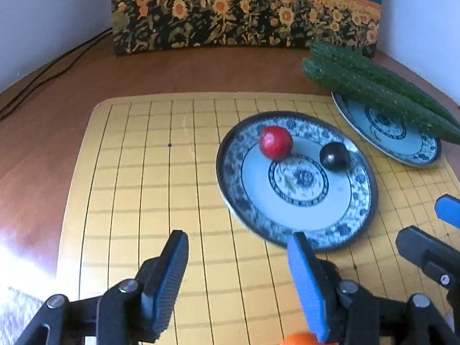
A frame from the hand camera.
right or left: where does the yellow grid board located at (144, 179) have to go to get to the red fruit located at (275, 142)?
right
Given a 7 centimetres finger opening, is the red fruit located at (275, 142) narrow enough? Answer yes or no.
Yes.
